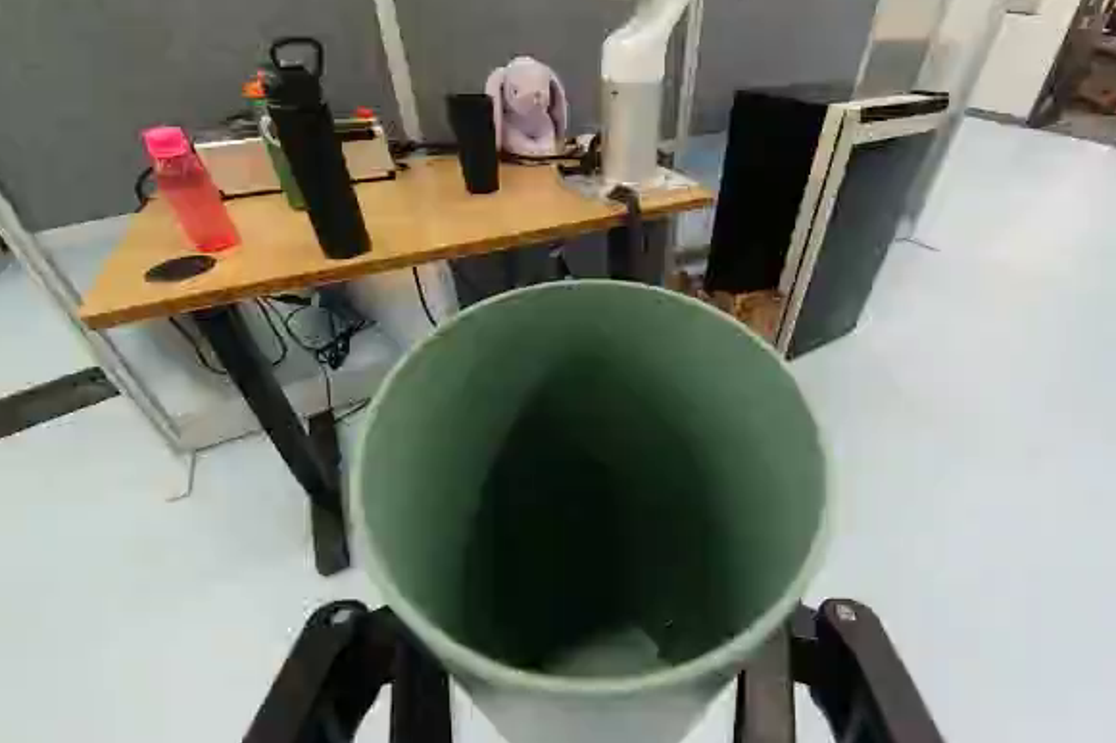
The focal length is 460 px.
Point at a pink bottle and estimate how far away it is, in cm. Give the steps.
Position in the image: (196, 200)
Endpoints: (167, 200), (211, 177)
Size in pixels = √((211 - 167)² + (200 - 177)²) = 50 px
Real size ≈ 6.9 cm
Depth = focal length × real size / size in pixels = 460 × 6.9 / 50 = 63.5 cm
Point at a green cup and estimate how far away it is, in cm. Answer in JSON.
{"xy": [592, 498], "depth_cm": 16.1}
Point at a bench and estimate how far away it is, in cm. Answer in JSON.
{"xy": [415, 229], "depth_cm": 79.6}
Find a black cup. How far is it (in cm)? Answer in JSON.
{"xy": [473, 143], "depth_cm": 88.1}
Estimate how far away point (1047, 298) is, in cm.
206.8
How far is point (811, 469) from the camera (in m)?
0.082
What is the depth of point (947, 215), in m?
2.832
